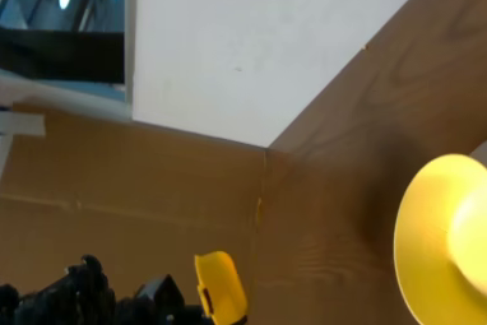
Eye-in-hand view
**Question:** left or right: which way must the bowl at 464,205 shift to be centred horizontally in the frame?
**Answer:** Left.

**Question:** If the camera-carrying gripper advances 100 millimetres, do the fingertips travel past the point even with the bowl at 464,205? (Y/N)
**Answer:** N.

